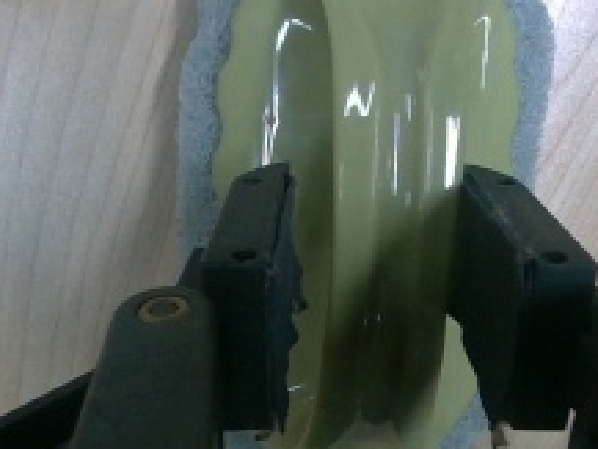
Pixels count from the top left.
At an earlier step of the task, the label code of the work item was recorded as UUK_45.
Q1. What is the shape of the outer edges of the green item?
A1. Wavy, or scalloped

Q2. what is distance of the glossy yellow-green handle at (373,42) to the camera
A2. Approx. 0.089 m

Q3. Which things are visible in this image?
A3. A glossy yellow-green object with a grey layer around its edge, two dark gripper jaws and a light wood-grained surface are visible.

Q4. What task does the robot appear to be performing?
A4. The robot appears to be gripping, or preparing to grip, the raised part of a yellow-green object.

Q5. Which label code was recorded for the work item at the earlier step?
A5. UUK_45

